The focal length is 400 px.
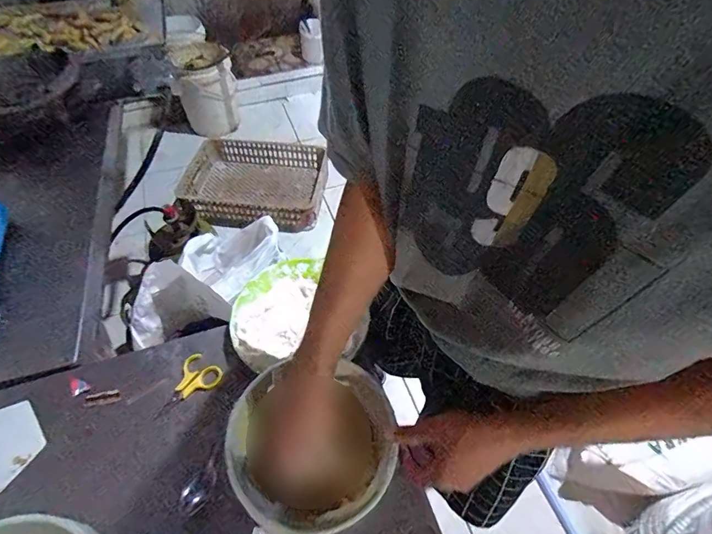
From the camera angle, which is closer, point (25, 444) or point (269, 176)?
point (25, 444)

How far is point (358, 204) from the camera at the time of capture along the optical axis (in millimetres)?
401

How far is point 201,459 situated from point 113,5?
1.570 m

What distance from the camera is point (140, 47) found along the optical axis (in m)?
1.248

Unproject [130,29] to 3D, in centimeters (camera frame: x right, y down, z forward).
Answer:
(-75.7, -79.9, 131.1)

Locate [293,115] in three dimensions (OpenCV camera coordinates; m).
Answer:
(-0.380, -0.928, 2.405)

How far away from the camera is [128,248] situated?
1.565m

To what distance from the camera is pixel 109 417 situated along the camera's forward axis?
22.66 inches

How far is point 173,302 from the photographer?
2.725 ft

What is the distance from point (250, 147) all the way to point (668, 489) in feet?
6.337

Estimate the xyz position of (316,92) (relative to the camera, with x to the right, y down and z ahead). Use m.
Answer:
(-0.256, -1.142, 2.580)

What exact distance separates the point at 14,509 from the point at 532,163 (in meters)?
0.707

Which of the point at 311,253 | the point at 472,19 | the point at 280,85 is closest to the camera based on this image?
the point at 472,19

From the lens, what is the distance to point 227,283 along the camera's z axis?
103.5 centimetres

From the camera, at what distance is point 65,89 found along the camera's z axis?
94.7cm

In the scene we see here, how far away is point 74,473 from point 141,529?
5.55 inches

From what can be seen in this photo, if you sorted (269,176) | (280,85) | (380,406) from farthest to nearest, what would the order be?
(280,85) → (269,176) → (380,406)

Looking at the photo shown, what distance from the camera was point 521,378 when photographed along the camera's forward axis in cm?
36.3

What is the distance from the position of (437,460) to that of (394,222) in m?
0.253

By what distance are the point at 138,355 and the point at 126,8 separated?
1438mm

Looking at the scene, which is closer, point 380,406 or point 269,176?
point 380,406

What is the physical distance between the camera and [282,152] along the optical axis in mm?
1898

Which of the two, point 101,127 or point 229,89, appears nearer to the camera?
point 101,127
